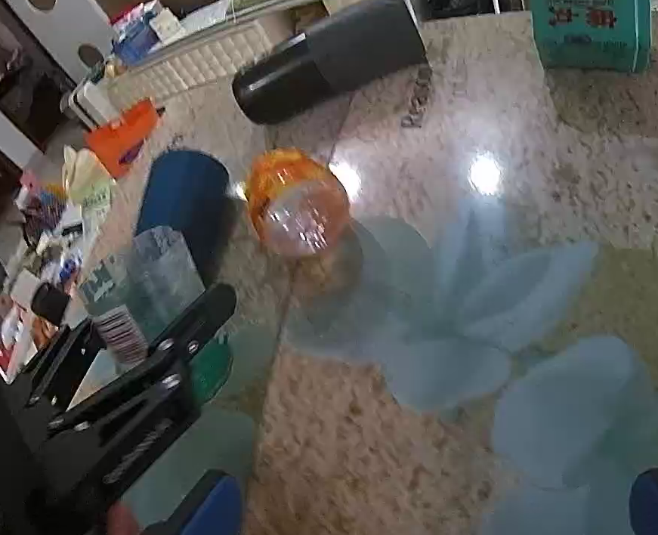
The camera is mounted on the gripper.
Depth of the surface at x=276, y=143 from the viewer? Approx. 431 mm.
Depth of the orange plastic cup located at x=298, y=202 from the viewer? Approx. 290 mm.
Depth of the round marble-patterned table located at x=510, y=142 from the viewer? Approx. 311 mm.
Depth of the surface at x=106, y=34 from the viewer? Approx. 2203 mm.
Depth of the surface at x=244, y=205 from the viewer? Approx. 402 mm.
